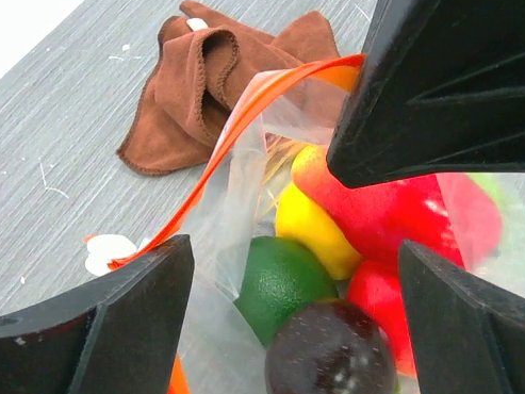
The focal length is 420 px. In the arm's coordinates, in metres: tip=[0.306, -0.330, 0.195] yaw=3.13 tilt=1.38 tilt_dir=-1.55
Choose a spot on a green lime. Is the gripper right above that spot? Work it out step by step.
Green lime: pixel (279, 277)
Spot straight below the gripper: (316, 299)
Offset right in the picture: about -0.024 m
Offset up in the picture: about 0.019 m
Picture right, in the arm's axes = (cos(yaw), sin(yaw)) = (cos(3.13), sin(3.13)) = (-1.000, 0.012)
Picture up, in the arm's axes = (-sin(yaw), cos(yaw)) = (-0.012, -1.000)
Move = offset right * picture right + offset up * picture up = -0.024 * (-1.000, 0.012) + 0.019 * (-0.012, -1.000) = (0.024, -0.019) m
Goal = tip + move = (0.306, -0.330) + (0.024, -0.019) = (0.330, -0.349) m
Length of the move = sqrt(0.024^2 + (-0.019)^2) = 0.031 m
Lined up (within 0.02 m)? 0.031 >= 0.02, so no
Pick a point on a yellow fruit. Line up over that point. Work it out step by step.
Yellow fruit: pixel (316, 229)
Spot straight below the gripper: (316, 299)
Offset right in the picture: about -0.003 m
Offset up in the picture: about 0.049 m
Picture right, in the arm's axes = (cos(yaw), sin(yaw)) = (cos(3.13), sin(3.13)) = (-1.000, 0.012)
Picture up, in the arm's axes = (-sin(yaw), cos(yaw)) = (-0.012, -1.000)
Move = offset right * picture right + offset up * picture up = -0.003 * (-1.000, 0.012) + 0.049 * (-0.012, -1.000) = (0.002, -0.049) m
Goal = tip + move = (0.306, -0.330) + (0.002, -0.049) = (0.308, -0.379) m
Length of the move = sqrt(0.002^2 + (-0.049)^2) = 0.049 m
Lined up to begin with (within 0.02 m)? 0.049 >= 0.02, so no
